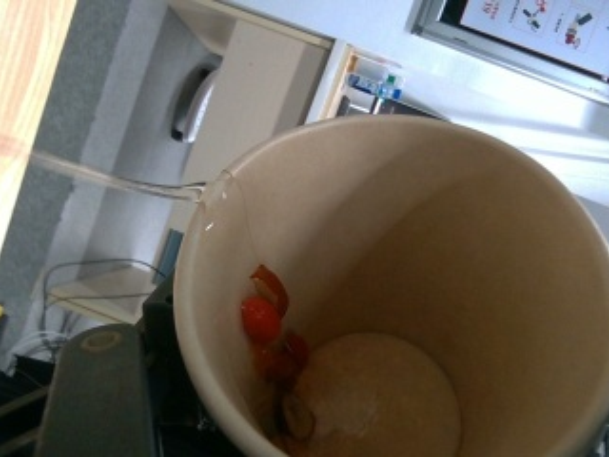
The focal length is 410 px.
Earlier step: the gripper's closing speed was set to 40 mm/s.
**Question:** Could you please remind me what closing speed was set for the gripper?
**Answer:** The gripper's closing speed was set to 40 mm/s.

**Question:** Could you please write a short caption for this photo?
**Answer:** Red pieces inside a beige cup

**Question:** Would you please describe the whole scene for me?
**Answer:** The camera looks down into a round, beige, cup-like container with a few shiny red pieces resting along one side near the bottom. A clear, thin handle sticks out over the rim. Behind it are pale furniture, some cables, a grey floor and part of a framed sheet with small pictures on it.

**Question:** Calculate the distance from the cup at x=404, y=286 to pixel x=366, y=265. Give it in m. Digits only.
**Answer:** 0.016

